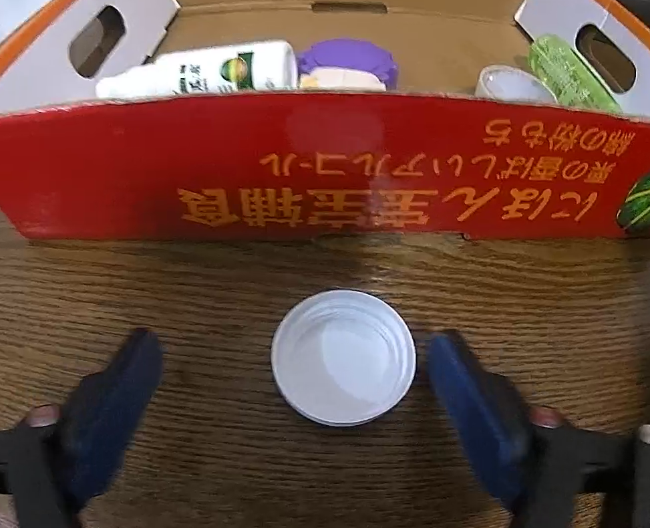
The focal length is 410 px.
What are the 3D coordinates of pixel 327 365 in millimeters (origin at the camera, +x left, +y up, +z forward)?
(-1, -28, 113)

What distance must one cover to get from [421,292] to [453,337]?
0.114 ft

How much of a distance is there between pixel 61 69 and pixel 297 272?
5.75 inches

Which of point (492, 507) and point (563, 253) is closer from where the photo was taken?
point (492, 507)

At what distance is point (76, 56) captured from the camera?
0.16 meters

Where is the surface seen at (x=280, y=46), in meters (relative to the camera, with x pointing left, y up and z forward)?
(0.016, 0.085, 0.145)

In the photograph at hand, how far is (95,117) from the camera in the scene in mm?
93

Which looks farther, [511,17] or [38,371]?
[511,17]

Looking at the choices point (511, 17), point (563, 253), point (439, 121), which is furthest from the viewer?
point (511, 17)

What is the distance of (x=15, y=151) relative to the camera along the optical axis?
0.334 ft

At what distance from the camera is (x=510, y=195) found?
0.424 feet

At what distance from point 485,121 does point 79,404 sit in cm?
11.9

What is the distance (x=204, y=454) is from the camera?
0.11m

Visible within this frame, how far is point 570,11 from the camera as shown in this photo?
0.21 meters

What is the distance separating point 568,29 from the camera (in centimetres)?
21.6

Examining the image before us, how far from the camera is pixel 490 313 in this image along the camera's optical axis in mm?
140

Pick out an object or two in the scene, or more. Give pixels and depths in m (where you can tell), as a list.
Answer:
- purple-lidded jar (346, 64)
- white lid (342, 358): 0.114 m
- red cardboard box (336, 171): 0.118 m
- green bottle (566, 74): 0.190 m
- white bottle (203, 74): 0.146 m

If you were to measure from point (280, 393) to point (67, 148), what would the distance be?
0.10m
